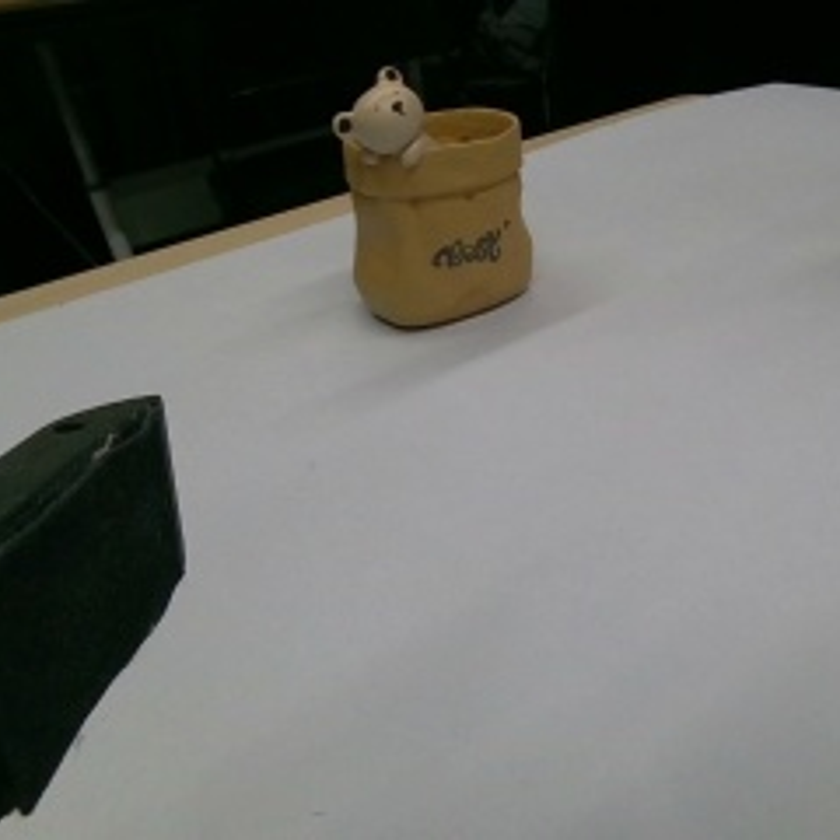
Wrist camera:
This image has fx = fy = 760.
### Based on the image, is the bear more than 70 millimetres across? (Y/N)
N

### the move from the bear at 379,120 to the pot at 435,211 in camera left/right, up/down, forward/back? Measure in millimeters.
Right: 19 millimetres; down: 27 millimetres; forward: 26 millimetres

